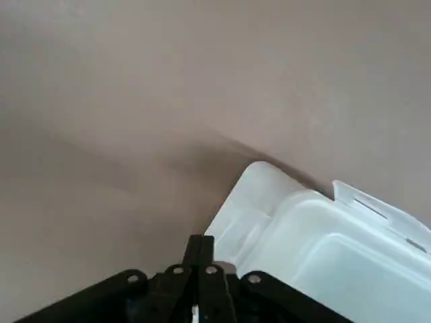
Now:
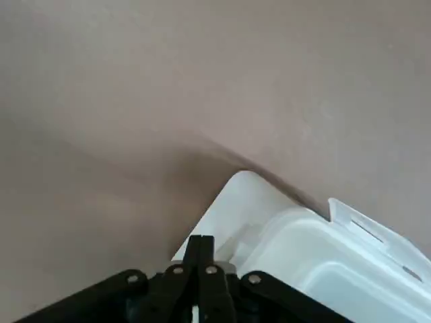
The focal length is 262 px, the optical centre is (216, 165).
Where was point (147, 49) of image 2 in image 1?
[164, 58]
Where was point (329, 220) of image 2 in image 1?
[333, 199]
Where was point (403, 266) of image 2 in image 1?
[405, 239]
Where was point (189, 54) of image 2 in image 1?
[201, 59]
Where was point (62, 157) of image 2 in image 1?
[97, 159]
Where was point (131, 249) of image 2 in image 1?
[160, 237]
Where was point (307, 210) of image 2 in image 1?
[313, 191]
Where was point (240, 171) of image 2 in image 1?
[254, 162]
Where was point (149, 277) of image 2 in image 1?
on the gripper
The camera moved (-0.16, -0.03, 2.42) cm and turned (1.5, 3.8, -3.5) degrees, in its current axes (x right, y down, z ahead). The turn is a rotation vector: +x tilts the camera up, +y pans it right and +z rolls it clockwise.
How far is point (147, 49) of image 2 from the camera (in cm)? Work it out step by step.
Same point in image 1: (164, 58)
Lens distortion: small
Without the rotation = (164, 58) rotated by (-1.5, -3.8, 3.5) degrees = (153, 61)
Parallax in y = 61 - 49 = 12 px
Pixels from centre = 61 - 165 = -104 px
Depth = (focal length * move down - pixels from centre * move ahead) / parallax = (262 * (-0.03) - (-104) * 2.42) / 12 = (-7.86 - (-251.68)) / 12 = 243.82 / 12 = 20.3 cm
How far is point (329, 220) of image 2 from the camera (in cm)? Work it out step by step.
Same point in image 1: (333, 199)
Lens distortion: small
Without the rotation = (333, 199) rotated by (-1.5, -3.8, 3.5) degrees = (311, 211)
Parallax in x = 311 - 329 = -18 px
Pixels from centre = 311 - 216 = 95 px
Depth = (focal length * move right - pixels from centre * move ahead) / parallax = (262 * (-0.16) - 95 * 2.42) / (-18) = (-41.92 - 229.9) / (-18) = -271.82 / (-18) = 15.1 cm
